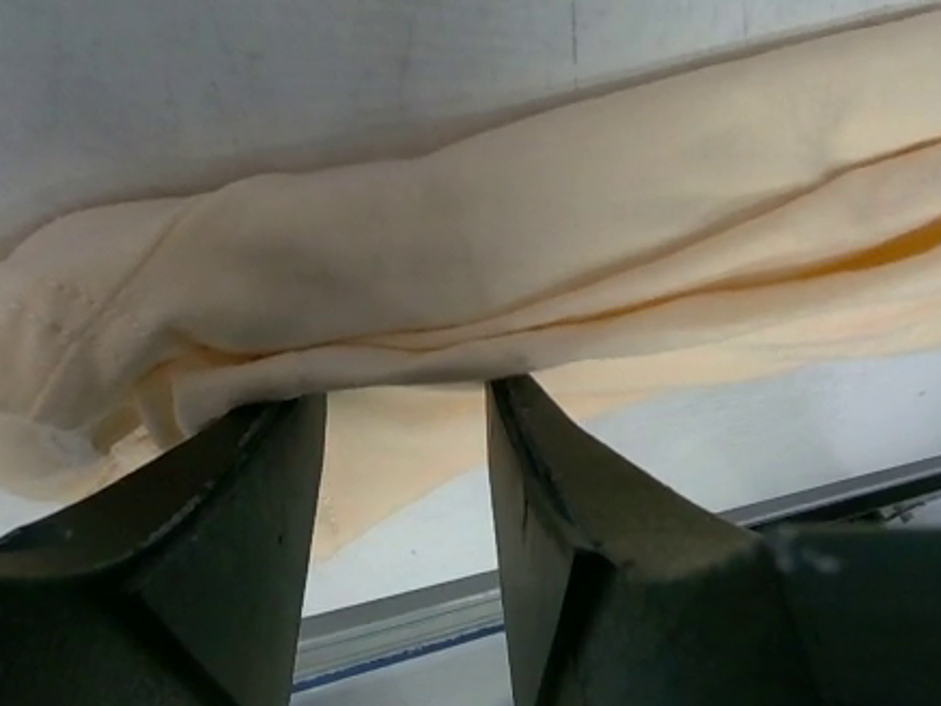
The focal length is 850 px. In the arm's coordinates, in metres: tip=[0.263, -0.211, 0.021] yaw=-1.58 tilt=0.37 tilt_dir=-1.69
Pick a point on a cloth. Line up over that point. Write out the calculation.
Cloth: at (901, 186)
Where the gripper would land: (406, 369)
Offset right in the picture ~ 0.091 m
Offset up in the picture ~ 0.021 m
Picture right, in the arm's axes = (cos(yaw), sin(yaw)) = (cos(-1.58), sin(-1.58)) = (-0.009, -1.000)
Picture up, in the arm's axes = (-sin(yaw), cos(yaw)) = (1.000, -0.009)
Move = offset right * picture right + offset up * picture up = 0.091 * (-0.009, -1.000) + 0.021 * (1.000, -0.009) = (0.020, -0.091) m
Target = tip + move = (0.263, -0.211) + (0.020, -0.091) = (0.283, -0.302) m
Length of the move = sqrt(0.020**2 + (-0.091)**2) = 0.093 m
Lined up already (within 0.02 m)? 0.093 >= 0.02, so no
